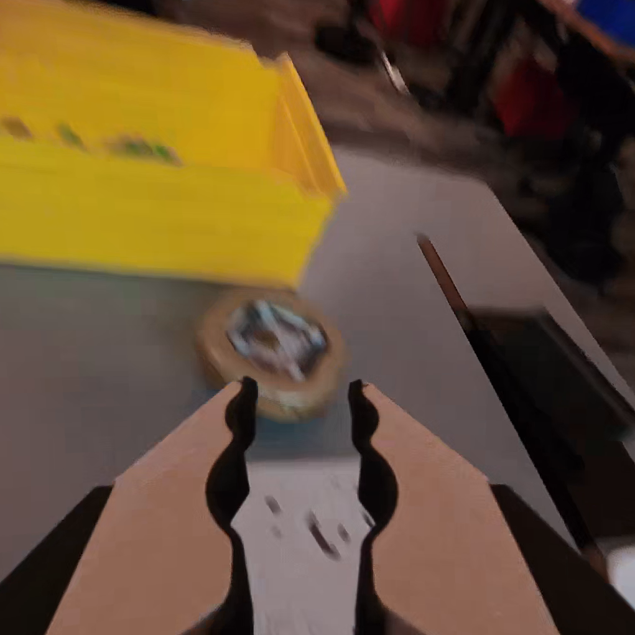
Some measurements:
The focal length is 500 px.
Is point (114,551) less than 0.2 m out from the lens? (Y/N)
Y.
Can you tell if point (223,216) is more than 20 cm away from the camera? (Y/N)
Y.
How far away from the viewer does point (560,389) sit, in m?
Estimated at 0.431 m.
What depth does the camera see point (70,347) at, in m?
0.349 m.
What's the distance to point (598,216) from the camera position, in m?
It's roughly 2.210 m from the lens.
